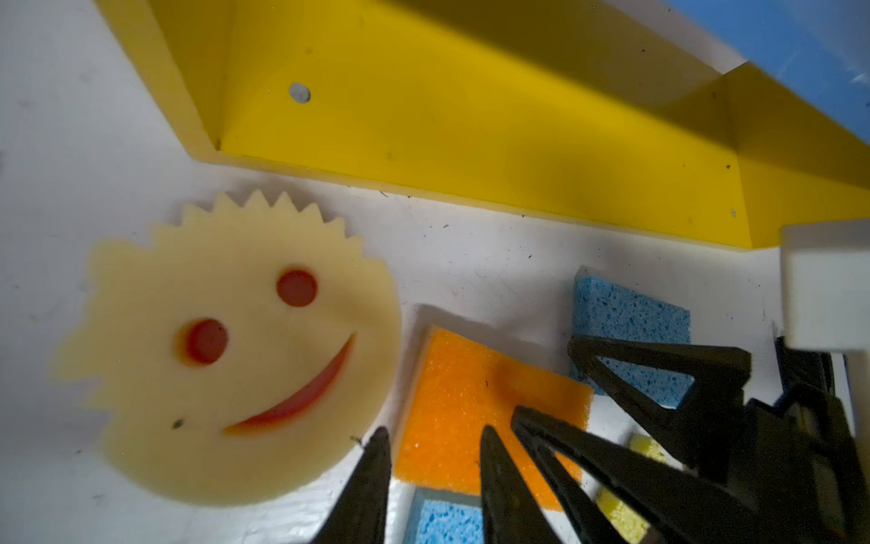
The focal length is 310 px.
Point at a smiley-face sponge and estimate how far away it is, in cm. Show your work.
Position in the image: (237, 335)
Endpoints: (182, 223), (293, 488)
Size in pixels = √((293 - 182)² + (488 - 223)²) = 287 px
True size ≈ 9.6 cm
Distance = focal length · true size / size in pixels = 310 · 9.6 / 287 = 10.4 cm
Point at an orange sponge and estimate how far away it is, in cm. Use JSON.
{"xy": [472, 384], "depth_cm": 16.8}
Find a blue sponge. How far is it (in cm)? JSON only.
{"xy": [614, 312], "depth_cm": 22.6}
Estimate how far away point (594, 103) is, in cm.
24.9
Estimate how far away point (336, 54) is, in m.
0.17
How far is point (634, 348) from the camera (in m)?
0.17
